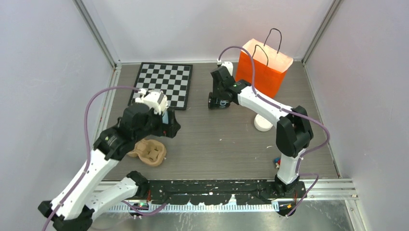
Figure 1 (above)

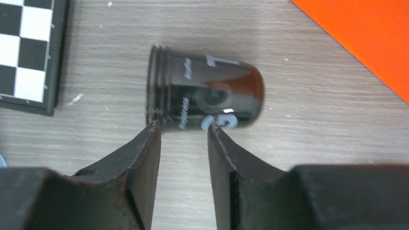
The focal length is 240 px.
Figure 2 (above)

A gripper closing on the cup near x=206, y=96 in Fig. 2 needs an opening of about 66 millimeters.
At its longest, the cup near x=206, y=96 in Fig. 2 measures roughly 105 millimeters.
